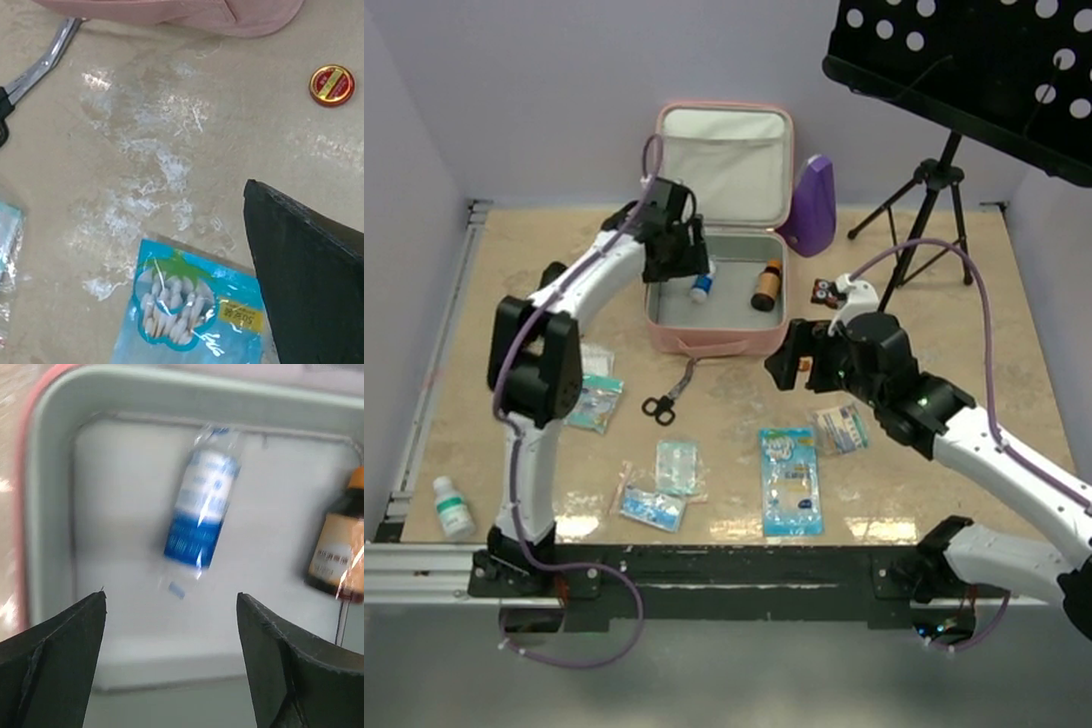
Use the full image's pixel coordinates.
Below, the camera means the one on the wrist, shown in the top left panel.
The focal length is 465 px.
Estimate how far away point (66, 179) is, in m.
0.358
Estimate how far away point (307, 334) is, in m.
0.099
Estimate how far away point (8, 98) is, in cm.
38.6
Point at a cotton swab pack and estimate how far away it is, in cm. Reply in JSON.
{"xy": [186, 329], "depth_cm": 29.2}
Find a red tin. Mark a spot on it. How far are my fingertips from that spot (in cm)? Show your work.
Where the fingertips would meet: at (114, 192), depth ≈ 14.9 cm
Red tin: at (331, 84), depth ≈ 28.5 cm
Ahead = object depth - fingertip depth = 28.5 - 14.9 = 13.6 cm
Right of the fingertips ≈ 13.3 cm
Down from the fingertips ≈ -5.0 cm
Distance = √(ahead² + right² + down²) = √(13.6² + 13.3² + (-5.0)²) = 19.7 cm
